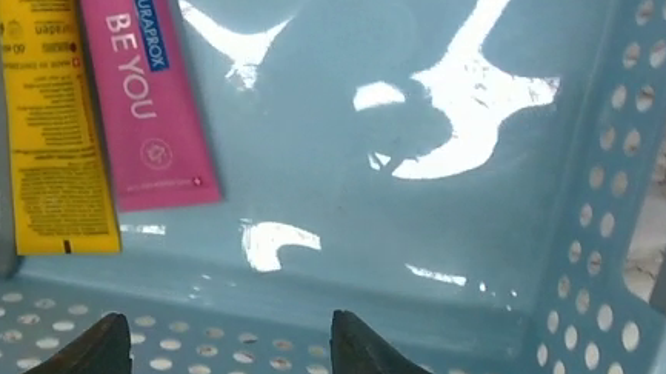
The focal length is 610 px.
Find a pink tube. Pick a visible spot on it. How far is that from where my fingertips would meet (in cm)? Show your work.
Where the fingertips would meet: pixel (230, 326), depth ≈ 14.9 cm
Pink tube: pixel (154, 136), depth ≈ 24.5 cm
Ahead = object depth - fingertip depth = 24.5 - 14.9 = 9.6 cm
Right of the fingertips ≈ -3.5 cm
Down from the fingertips ≈ -6.5 cm
Straight-line distance = √(ahead² + right² + down²) = √(9.6² + (-3.5)² + (-6.5)²) = 12.1 cm
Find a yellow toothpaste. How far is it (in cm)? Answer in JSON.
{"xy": [62, 200], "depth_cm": 25.7}
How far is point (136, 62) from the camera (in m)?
0.228
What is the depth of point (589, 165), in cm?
23.4
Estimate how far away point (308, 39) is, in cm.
24.2
